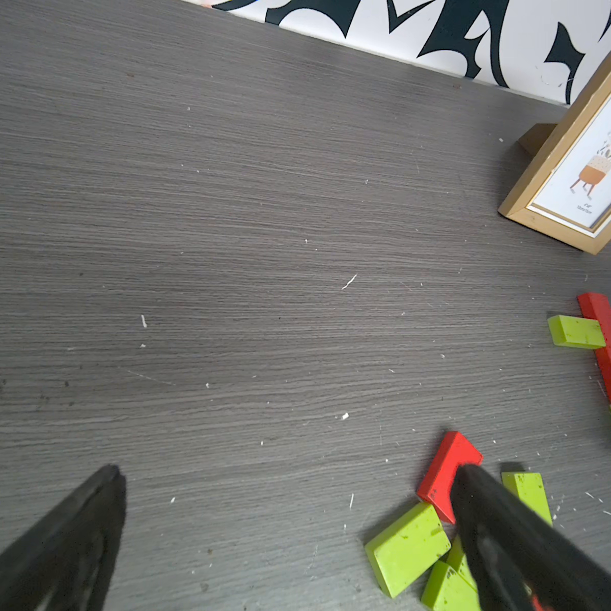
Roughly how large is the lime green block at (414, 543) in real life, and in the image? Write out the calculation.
Actual span ≈ 6.1 cm
Endpoints: (375, 574), (441, 523)
Apparent span = √((441 - 375)² + (574 - 523)²) = 83 px
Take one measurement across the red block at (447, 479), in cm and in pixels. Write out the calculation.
Actual span ≈ 5.9 cm
Endpoints: (435, 508), (465, 438)
Apparent span = √((465 - 435)² + (508 - 438)²) = 76 px
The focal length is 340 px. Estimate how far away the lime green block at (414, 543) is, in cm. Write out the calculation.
Distance = focal length × actual span / apparent span = 340 × 6.1 / 83 = 25.0 cm
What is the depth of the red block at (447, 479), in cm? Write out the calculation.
Distance = focal length × actual span / apparent span = 340 × 5.9 / 76 = 26.4 cm
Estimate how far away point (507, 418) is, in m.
0.326
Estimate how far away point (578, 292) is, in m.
0.422
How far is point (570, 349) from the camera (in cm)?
38.2
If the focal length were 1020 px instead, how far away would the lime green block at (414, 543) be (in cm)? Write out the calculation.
Distance = focal length × actual span / apparent span = 1020 × 6.1 / 83 = 75.0 cm
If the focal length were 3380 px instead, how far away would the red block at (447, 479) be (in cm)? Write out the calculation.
Distance = focal length × actual span / apparent span = 3380 × 5.9 / 76 = 262.4 cm
